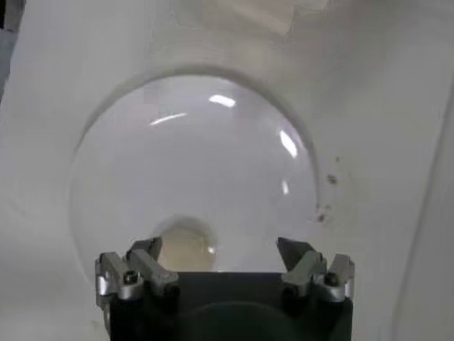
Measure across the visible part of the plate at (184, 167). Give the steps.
Actual size: about 30.5 cm
Edge pixels: (72, 172), (313, 174)
Size in the image = sqrt((313 - 72)^2 + (174 - 172)^2) = 241 px
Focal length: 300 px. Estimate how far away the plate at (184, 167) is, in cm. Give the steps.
Distance = focal length * actual size / size in the image = 300 * 30.5 / 241 = 38.0 cm
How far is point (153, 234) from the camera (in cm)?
39.4
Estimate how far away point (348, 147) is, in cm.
42.6
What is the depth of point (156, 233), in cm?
39.4
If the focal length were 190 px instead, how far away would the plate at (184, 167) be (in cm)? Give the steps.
Distance = focal length * actual size / size in the image = 190 * 30.5 / 241 = 24.0 cm
